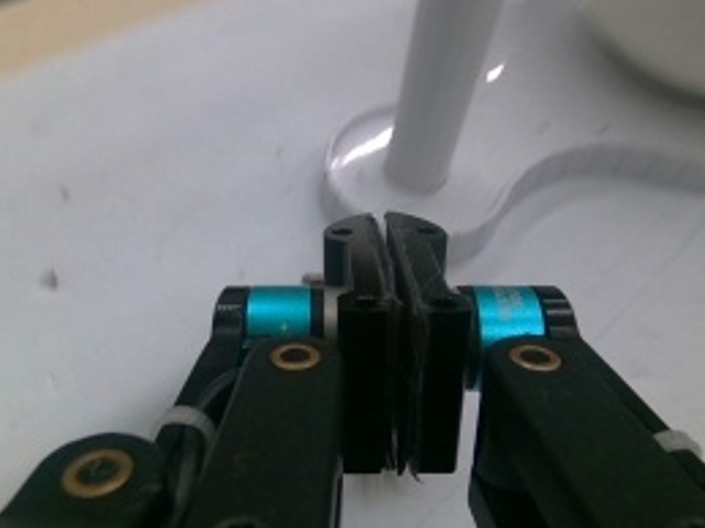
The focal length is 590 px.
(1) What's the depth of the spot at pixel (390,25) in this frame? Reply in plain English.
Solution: From the viewpoint of this photo, the spot at pixel (390,25) is 25 centimetres away.
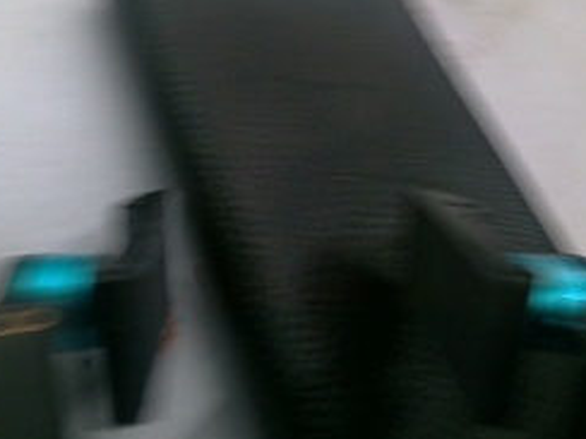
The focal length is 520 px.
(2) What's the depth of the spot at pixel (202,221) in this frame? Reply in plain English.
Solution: From the viewpoint of this photo, the spot at pixel (202,221) is 10 centimetres away.
